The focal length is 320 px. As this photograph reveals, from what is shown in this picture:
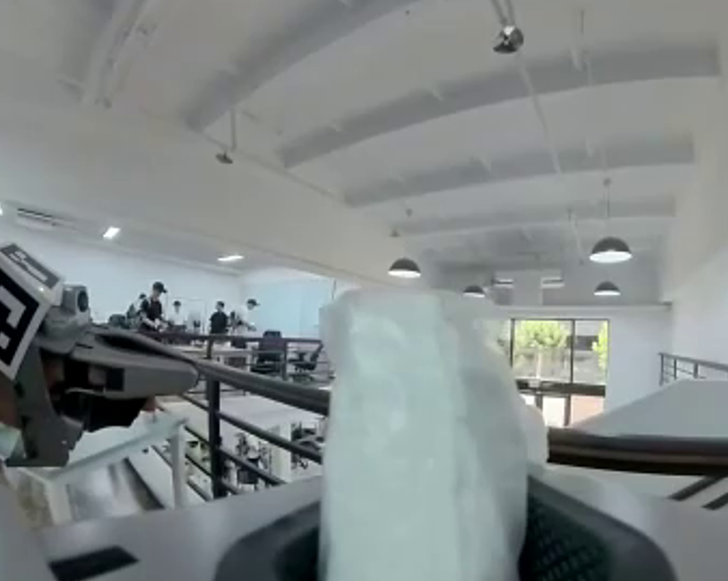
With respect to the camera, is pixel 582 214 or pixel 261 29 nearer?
pixel 261 29

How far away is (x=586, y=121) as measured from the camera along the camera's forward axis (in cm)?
288.8

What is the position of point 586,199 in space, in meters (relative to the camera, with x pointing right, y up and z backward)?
(3.461, 1.519, -4.285)

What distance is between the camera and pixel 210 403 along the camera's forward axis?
1596 mm

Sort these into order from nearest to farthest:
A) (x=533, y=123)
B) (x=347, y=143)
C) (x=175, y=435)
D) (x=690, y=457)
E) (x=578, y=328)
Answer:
(x=690, y=457) → (x=175, y=435) → (x=533, y=123) → (x=347, y=143) → (x=578, y=328)

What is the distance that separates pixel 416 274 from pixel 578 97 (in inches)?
131.61

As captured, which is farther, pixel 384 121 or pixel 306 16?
pixel 384 121

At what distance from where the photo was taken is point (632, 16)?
1547mm

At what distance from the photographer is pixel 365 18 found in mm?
2123

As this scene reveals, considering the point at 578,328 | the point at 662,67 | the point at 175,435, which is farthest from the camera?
the point at 578,328

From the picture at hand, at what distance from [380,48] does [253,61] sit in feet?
4.144

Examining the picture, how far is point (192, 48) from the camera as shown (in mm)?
2725

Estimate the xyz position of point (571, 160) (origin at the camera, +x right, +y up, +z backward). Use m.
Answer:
(2.670, 1.796, -3.582)

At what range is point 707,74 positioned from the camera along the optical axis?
1.533 m

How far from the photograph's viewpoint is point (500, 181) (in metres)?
4.261

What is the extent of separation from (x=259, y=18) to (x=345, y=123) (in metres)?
1.776

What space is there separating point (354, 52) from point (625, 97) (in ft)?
9.057

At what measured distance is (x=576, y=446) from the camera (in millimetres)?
537

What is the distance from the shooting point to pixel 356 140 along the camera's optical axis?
4047 millimetres

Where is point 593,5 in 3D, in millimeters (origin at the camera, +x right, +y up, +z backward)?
(1579, 2255, -1618)

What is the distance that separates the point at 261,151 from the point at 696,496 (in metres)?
6.119

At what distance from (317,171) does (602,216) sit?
477.5 cm

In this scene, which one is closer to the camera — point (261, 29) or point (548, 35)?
point (548, 35)
